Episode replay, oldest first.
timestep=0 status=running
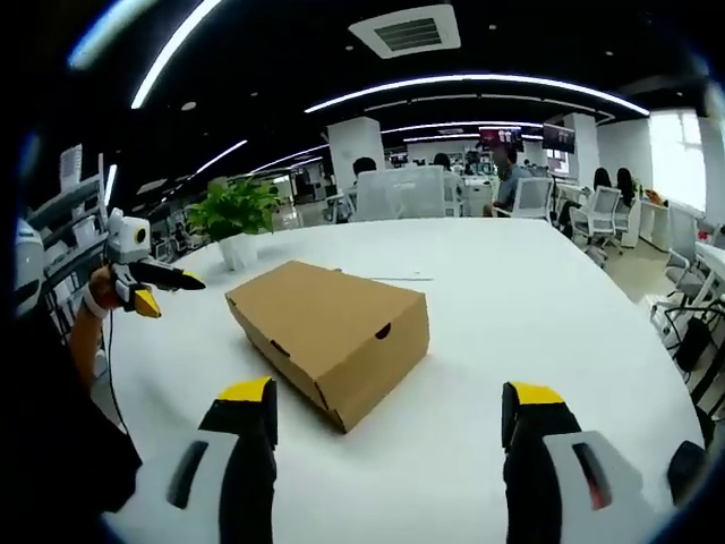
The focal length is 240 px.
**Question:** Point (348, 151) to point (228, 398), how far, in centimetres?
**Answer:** ~554.9 cm

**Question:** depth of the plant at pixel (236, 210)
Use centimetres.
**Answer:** ~68.9 cm

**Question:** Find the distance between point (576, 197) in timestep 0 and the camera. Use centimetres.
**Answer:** ~219.2 cm

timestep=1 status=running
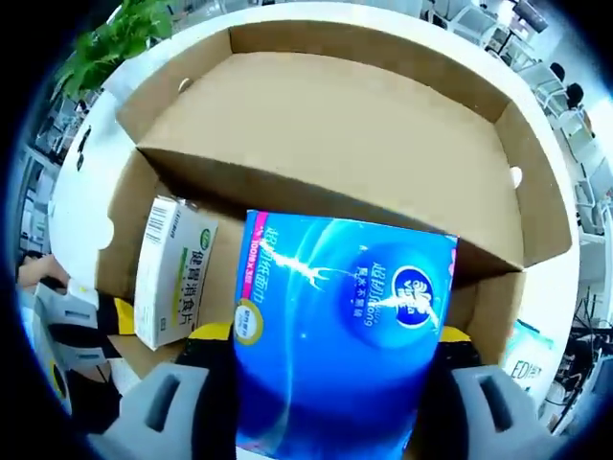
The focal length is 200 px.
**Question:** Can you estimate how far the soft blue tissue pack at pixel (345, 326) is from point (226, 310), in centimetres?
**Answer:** ~14.4 cm

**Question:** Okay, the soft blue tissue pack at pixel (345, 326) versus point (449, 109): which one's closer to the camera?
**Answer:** The soft blue tissue pack at pixel (345, 326)

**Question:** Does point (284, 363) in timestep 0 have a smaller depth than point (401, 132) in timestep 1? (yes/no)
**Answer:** No

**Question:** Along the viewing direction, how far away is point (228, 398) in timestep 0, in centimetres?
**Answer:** ~7.6 cm

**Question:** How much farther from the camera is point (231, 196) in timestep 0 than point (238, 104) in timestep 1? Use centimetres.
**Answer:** 56.5 cm

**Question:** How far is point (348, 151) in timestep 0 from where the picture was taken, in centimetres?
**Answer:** ~479.2 cm

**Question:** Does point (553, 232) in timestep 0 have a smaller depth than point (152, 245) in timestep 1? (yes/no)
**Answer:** No

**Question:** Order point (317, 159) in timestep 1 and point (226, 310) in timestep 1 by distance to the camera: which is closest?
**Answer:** Point (317, 159) in timestep 1

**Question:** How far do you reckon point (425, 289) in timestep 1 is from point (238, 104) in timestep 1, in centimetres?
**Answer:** ~14.5 cm

